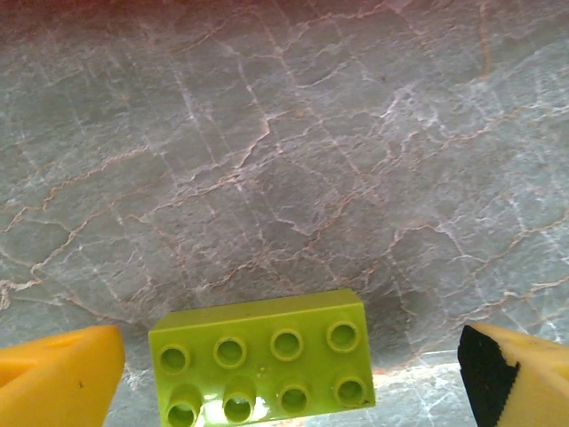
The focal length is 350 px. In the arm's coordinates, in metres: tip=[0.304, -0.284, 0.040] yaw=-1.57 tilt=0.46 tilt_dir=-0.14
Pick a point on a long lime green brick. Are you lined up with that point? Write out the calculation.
Long lime green brick: at (281, 358)
Going straight down, the gripper lands at: (284, 341)
Error right in the picture ≈ -0.001 m
Error up in the picture ≈ -0.004 m
Picture right, in the arm's axes = (cos(yaw), sin(yaw)) = (cos(-1.57), sin(-1.57)) = (0.001, -1.000)
Picture up, in the arm's axes = (-sin(yaw), cos(yaw)) = (1.000, 0.001)
Move = error right × picture right + error up × picture up = -0.001 × (0.001, -1.000) + (-0.004) × (1.000, 0.001) = (-0.004, 0.001) m
Target = tip + move = (0.304, -0.284) + (-0.004, 0.001) = (0.300, -0.283) m
Distance to move = √((-0.004)² + 0.001²) = 0.004 m
Lined up (within 0.02 m)? 0.004 < 0.02, so yes
